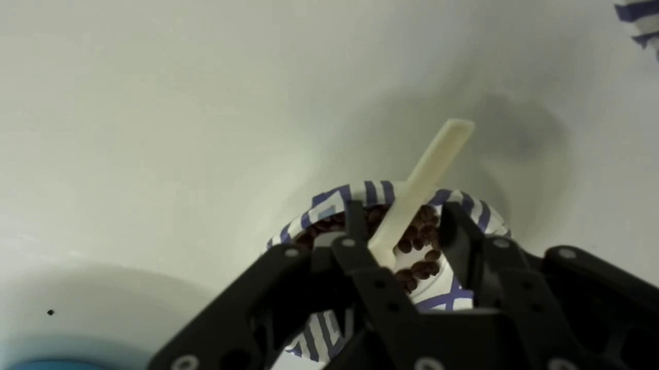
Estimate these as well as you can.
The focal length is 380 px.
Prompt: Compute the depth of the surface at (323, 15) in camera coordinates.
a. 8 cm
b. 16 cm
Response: b

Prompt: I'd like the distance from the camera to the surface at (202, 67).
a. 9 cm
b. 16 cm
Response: b

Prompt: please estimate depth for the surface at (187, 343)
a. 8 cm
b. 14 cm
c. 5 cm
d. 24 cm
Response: a

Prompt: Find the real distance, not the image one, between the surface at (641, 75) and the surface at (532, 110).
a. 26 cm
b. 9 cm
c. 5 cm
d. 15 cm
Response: c

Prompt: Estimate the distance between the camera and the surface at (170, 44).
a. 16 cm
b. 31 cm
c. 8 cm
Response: a

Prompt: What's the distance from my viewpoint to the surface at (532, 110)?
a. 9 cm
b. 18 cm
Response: b

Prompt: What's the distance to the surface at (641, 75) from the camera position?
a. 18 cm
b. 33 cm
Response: a

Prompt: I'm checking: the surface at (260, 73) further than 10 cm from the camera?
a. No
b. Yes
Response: b

